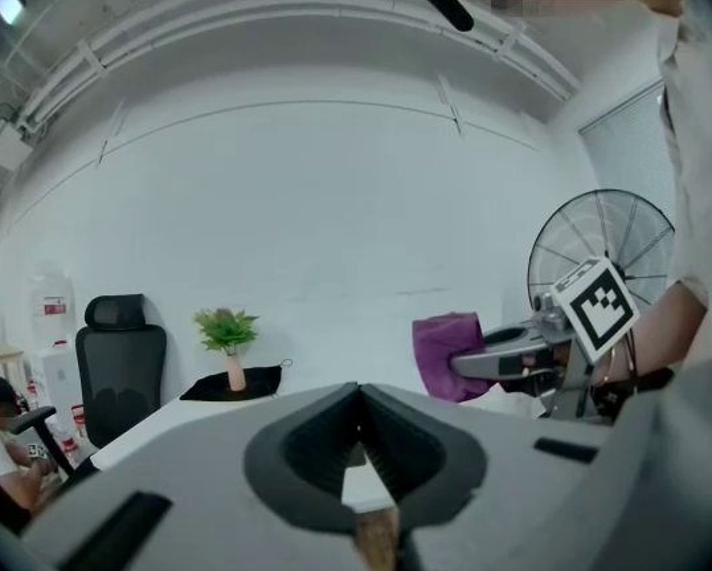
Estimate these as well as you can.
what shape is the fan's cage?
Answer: it's round, with thin wires running out from the middle.
What depth does the camera see the potted plant at 226,333 at in inches? No need to be exact.
Answer: 23in.
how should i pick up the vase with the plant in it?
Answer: grip it gently around the body and keep it upright so the plant doesn't tip out.
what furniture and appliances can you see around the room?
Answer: there's a black office chair, a white table, a water dispenser and a big fan.
